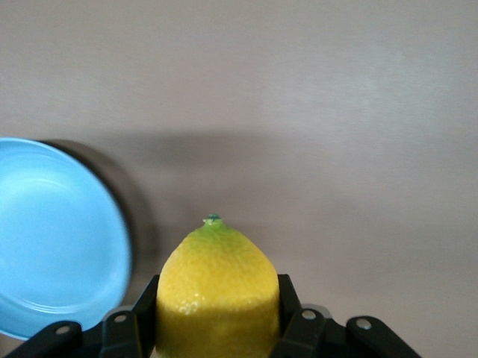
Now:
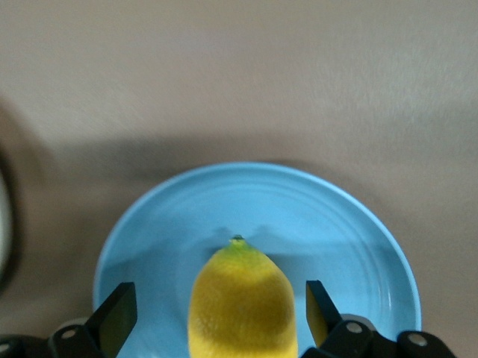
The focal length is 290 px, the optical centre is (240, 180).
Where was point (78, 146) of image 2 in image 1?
out of view
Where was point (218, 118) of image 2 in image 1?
[19, 106]
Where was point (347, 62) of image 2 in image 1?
[98, 75]
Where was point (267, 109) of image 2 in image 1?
[50, 102]
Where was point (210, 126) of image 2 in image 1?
[14, 111]
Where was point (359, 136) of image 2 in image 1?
[108, 126]
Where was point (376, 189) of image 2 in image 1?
[120, 163]
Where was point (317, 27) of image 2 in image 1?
[78, 50]
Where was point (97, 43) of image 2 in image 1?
out of view
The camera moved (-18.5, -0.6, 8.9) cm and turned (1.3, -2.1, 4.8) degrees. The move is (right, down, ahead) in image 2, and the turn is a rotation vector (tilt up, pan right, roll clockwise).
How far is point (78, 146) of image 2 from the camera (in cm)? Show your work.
Match in image 1: out of view, so can't triangulate
Depth: about 20.2 cm
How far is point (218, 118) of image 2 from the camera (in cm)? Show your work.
Match in image 1: (19, 106)
Lens distortion: small
With the camera's turn undone = (19, 106) rotated by (-1.3, 2.1, -4.8) degrees = (31, 133)
Parallax in x = 31 - 218 = -187 px
Pixels from centre = 31 - 240 = -209 px
Depth = (focal length * move right - pixels from centre * move ahead) / parallax = (290 * (-18.5) - (-209) * 8.9) / (-187) = (-5365 - (-1860.1)) / (-187) = -3504.9 / (-187) = 18.7 cm
